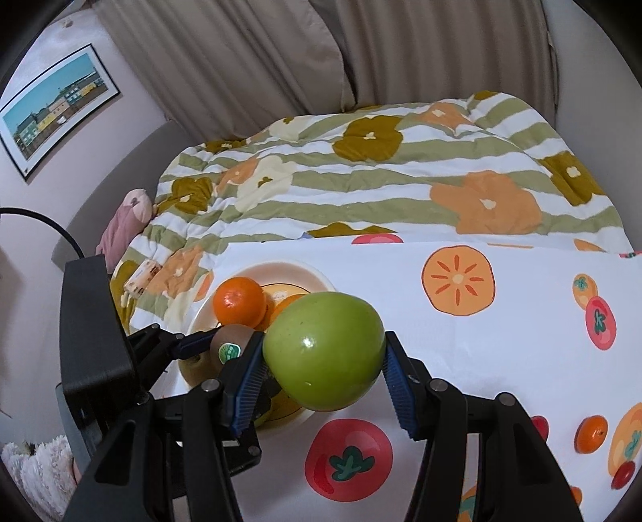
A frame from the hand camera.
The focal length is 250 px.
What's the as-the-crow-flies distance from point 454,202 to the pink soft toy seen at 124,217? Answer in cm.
115.9 cm
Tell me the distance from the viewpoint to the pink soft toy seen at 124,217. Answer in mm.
762 mm
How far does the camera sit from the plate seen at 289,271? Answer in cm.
27.6 cm
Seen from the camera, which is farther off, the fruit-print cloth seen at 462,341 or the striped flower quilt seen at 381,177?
The striped flower quilt
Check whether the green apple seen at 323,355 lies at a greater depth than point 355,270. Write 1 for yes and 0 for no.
0
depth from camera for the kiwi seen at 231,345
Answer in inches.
6.8 in
